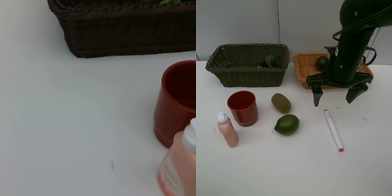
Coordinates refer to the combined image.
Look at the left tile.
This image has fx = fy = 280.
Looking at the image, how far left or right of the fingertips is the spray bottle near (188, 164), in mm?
121 mm to the right
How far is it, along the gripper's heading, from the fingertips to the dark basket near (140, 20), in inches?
15.1 in
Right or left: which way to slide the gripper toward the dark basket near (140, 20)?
right
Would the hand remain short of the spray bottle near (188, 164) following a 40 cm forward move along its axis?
no
